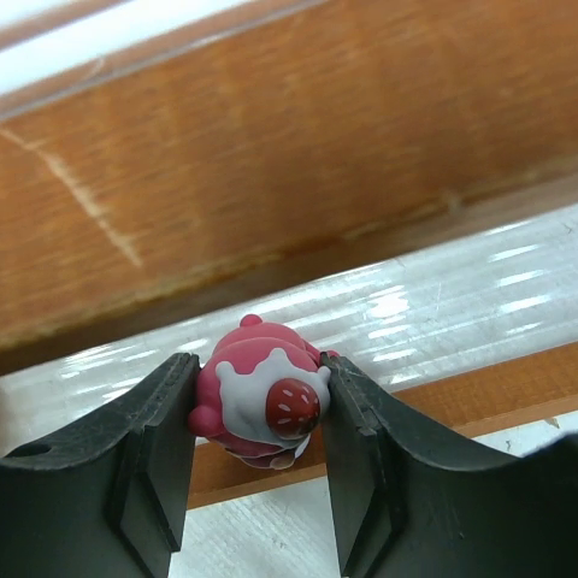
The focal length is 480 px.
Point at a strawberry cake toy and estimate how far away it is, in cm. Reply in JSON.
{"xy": [263, 382], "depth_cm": 11.4}
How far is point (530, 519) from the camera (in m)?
0.045
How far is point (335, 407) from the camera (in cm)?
11.9
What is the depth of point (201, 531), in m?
0.180
